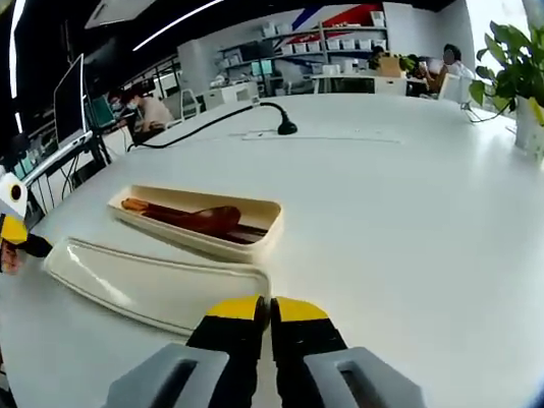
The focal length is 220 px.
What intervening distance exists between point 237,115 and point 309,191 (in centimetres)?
52.3

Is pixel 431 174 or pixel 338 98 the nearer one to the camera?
pixel 431 174

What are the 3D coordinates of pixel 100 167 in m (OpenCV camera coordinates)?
(-0.607, -0.127, 0.575)

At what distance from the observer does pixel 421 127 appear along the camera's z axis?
0.344m

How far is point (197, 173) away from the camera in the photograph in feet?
0.996

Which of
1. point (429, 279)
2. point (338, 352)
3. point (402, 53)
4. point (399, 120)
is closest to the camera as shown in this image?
point (338, 352)

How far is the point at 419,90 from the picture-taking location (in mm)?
2018

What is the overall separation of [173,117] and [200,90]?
322.2 centimetres

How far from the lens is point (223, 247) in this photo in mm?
152

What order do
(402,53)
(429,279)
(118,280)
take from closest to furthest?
1. (429,279)
2. (118,280)
3. (402,53)

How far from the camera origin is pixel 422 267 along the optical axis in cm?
11.8

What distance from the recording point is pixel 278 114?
549 mm

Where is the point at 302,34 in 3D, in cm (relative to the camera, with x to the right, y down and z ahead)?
(67.7, -370.1, 357.4)

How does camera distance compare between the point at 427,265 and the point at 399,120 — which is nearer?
the point at 427,265

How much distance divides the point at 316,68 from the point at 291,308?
16.218 feet

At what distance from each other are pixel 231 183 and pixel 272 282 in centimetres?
15.3

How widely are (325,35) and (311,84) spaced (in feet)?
4.491

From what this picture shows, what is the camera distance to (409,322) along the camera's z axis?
0.091 meters

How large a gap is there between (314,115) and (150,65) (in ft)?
18.883

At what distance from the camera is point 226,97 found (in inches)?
115.64

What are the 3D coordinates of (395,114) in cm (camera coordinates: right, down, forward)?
(30.6, -21.9, 43.3)

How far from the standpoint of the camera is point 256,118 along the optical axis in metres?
0.542
